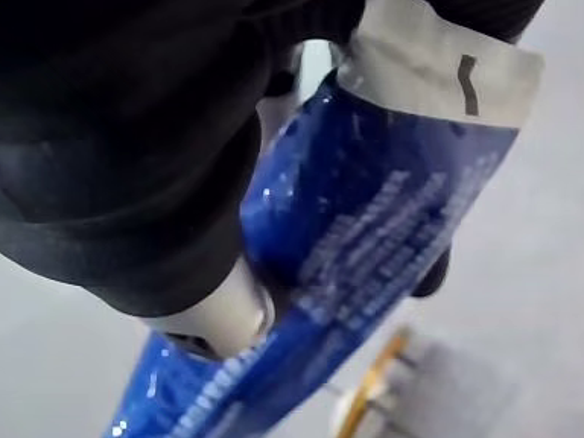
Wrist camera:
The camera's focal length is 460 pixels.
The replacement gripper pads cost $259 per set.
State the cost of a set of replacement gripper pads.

$259 per set

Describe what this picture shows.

A black gripper holds a shiny blue and white package with blurry white print, above a pale surface with a blurry object that has a yellowish-orange edge.

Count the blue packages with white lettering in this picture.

There is one blue package with white lettering.

please estimate depth for the tube at 298,304
Round it.

~12cm

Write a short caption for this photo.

Blue tube-like package in a black gripper

